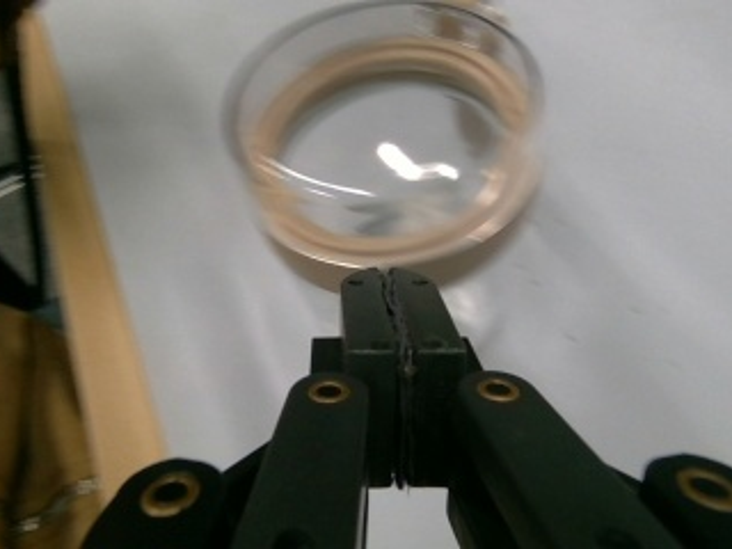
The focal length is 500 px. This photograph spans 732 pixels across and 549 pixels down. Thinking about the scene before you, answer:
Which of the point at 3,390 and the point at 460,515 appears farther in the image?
the point at 3,390

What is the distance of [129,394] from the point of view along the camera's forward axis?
21.5 cm

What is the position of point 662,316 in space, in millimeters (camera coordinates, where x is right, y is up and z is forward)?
(112, -16, 193)

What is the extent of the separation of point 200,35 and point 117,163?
4.16 inches

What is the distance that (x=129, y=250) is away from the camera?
0.24m

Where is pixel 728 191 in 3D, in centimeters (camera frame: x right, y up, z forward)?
(15.2, 3.5, 21.4)

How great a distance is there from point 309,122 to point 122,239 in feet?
0.48

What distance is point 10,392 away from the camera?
23.1 cm

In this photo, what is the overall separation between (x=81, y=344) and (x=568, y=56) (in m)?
0.29

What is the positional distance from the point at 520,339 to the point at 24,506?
236 mm

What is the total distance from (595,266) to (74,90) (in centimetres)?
31.7

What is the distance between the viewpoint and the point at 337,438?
6.1cm

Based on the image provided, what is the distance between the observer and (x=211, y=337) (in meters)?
0.21

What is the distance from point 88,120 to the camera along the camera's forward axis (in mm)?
290

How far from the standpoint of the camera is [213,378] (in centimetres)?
20.4

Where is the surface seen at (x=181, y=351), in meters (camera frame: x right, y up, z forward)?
(-0.080, -0.033, 0.212)

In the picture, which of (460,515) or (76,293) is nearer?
(460,515)

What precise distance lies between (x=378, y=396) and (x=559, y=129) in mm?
207

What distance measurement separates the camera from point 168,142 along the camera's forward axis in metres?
0.27

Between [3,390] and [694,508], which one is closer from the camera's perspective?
[694,508]

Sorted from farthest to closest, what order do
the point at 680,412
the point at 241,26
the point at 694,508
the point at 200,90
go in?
the point at 241,26 → the point at 200,90 → the point at 680,412 → the point at 694,508

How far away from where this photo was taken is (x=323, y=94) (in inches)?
5.81

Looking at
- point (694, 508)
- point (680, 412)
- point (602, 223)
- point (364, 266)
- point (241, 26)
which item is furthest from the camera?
point (241, 26)
